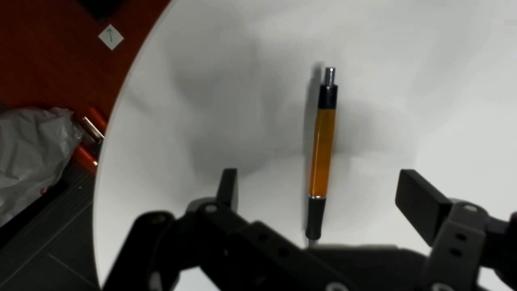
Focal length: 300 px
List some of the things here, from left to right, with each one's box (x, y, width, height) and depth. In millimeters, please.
gray plastic bag: [0, 108, 82, 118], 780 mm
orange cylindrical object: [73, 144, 24, 31], 932 mm
white paper tag: [99, 24, 25, 26], 830 mm
orange pen: [305, 67, 33, 179], 174 mm
orange cylindrical object: [309, 109, 27, 88], 172 mm

